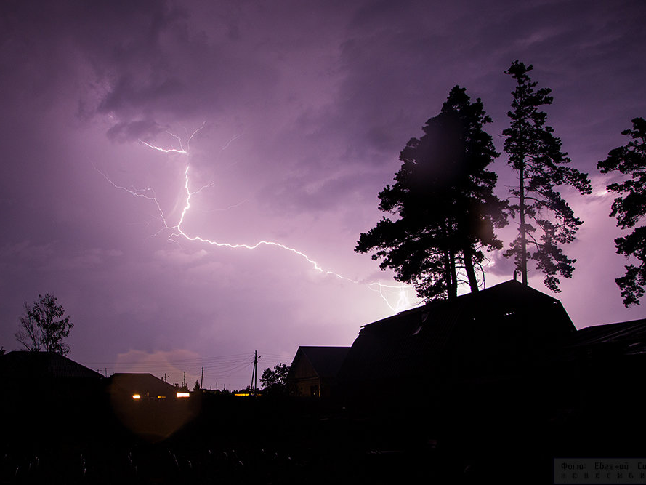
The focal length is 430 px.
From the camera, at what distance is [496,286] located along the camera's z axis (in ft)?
73.6

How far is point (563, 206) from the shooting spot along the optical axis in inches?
913

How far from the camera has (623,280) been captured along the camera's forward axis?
22.9 meters

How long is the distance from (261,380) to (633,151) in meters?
57.8

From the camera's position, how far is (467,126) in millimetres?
25076

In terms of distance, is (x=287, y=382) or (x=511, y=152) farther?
(x=287, y=382)

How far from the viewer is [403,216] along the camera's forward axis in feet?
83.3

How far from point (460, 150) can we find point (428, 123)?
8.78 feet

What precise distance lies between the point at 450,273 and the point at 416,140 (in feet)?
27.2

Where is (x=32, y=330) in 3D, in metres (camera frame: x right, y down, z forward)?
(-22.56, 6.83, 33.20)

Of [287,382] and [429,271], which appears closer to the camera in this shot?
[429,271]

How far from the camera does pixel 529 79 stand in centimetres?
2454

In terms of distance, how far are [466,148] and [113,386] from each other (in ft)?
89.6

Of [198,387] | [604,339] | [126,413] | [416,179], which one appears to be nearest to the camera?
[604,339]

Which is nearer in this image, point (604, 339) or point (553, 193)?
point (604, 339)

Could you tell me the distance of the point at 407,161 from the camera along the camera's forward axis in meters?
26.0

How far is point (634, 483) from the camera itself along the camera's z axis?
8428 mm

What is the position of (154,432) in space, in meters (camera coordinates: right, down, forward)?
(-8.58, 9.67, 21.80)

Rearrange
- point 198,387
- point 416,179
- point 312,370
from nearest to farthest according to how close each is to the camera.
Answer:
point 416,179, point 312,370, point 198,387

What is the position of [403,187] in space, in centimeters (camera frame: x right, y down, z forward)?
(487, -328, 2578)

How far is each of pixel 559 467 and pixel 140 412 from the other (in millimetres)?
19662

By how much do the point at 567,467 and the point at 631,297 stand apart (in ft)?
59.7

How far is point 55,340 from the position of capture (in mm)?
33553
